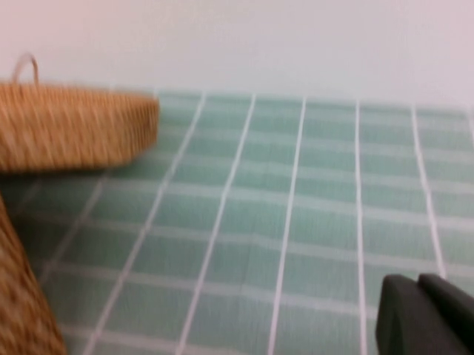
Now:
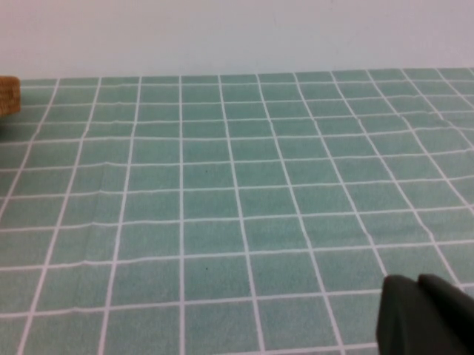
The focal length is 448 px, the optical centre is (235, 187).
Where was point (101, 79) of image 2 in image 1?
[255, 97]
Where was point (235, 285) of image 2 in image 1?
out of view
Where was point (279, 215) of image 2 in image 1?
out of view
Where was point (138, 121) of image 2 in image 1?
[298, 170]
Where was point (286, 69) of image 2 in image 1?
out of view
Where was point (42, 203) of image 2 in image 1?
[165, 291]
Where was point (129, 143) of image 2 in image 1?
[287, 204]
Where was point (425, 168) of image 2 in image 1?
out of view
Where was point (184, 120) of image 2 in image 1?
[362, 176]
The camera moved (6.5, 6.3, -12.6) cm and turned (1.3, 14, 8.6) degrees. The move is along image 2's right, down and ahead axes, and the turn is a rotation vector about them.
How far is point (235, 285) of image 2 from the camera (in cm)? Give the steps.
In image 1: out of view, so can't triangulate
Depth ~ 31.1 cm
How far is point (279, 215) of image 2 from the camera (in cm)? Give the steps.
In image 1: out of view, so can't triangulate
Depth ~ 36.9 cm
